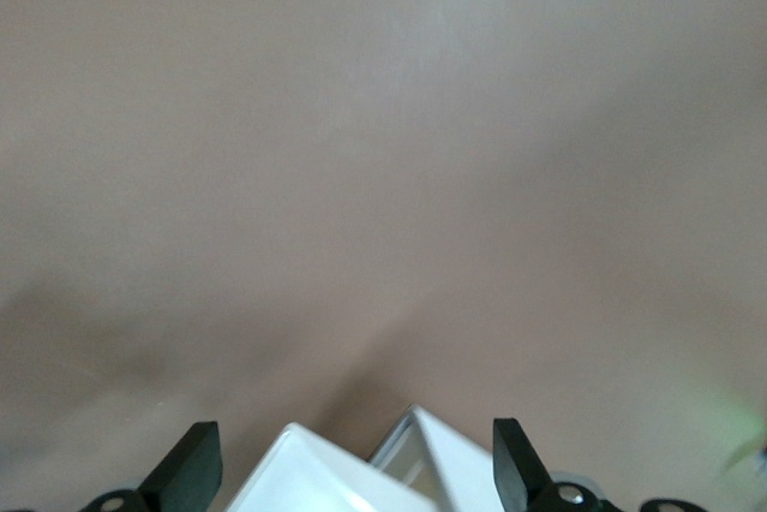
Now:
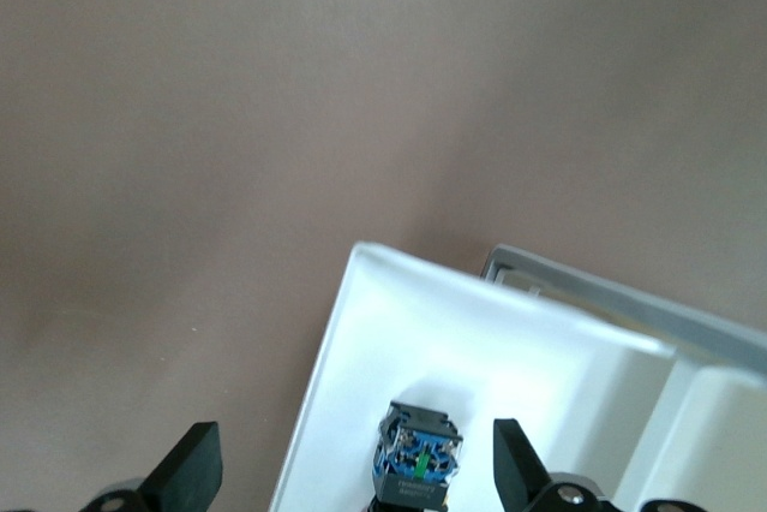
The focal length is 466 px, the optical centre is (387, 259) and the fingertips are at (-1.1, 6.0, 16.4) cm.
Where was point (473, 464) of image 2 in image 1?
out of view
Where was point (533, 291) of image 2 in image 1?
[410, 476]
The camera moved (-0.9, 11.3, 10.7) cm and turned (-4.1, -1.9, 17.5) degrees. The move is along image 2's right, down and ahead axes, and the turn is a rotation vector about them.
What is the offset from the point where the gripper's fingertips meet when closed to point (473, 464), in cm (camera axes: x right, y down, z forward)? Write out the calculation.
In image 1: out of view, so can't triangulate
Estimated depth: about 25.2 cm
Right of the camera = (x - centre x) * depth / focal length = (473 - 387) * 25.2 / 466 = 4.7 cm
Down from the camera = (y - centre y) * depth / focal length = (464 - 259) * 25.2 / 466 = 11.1 cm
From the fingertips = (right, down, depth) - fingertips = (4.7, 11.1, 25.2) - (-1.1, 6.0, 16.4) = (5.8, 5.1, 8.8) cm
Between the fingers? no
